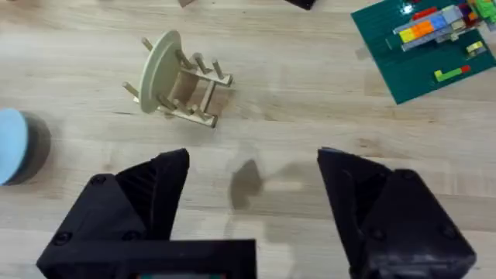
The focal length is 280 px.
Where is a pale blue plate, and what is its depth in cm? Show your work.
Location: (12, 120)
Edge pixels: (14, 109), (14, 175)
Size in the image = 175 - 109 = 66 px
Actual size: about 10.1 cm
Distance from the camera = focal length * actual size / size in the image = 280 * 10.1 / 66 = 42.8 cm
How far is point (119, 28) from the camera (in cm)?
46.5
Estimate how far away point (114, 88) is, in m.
0.445
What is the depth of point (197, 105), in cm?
43.2
